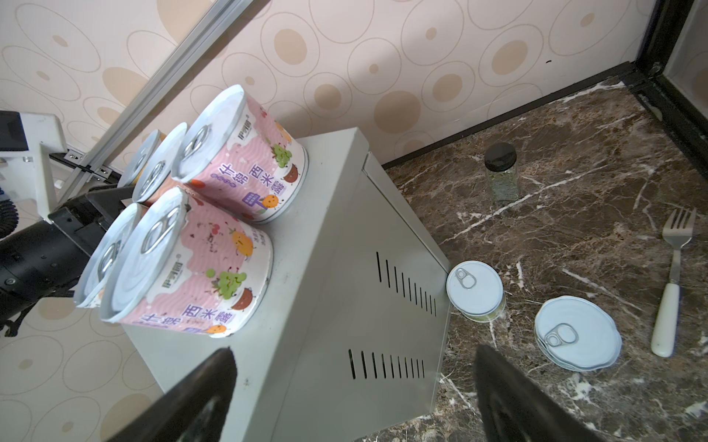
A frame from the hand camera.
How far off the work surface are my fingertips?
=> The drop is 0.367m.
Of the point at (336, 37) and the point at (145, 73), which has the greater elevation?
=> It's the point at (145, 73).
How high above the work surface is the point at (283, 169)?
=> Its height is 0.370m.
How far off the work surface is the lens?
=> The camera is at 0.457m.
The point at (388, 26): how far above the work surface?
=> Its height is 0.253m.
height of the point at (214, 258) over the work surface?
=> It's 0.390m up.
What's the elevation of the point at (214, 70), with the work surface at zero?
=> Its height is 0.367m.
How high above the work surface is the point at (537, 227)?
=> Its height is 0.000m.
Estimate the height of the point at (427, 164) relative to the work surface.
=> Its height is 0.000m.
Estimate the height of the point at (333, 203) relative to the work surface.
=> Its height is 0.346m.
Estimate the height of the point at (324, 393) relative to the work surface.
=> It's 0.291m up.
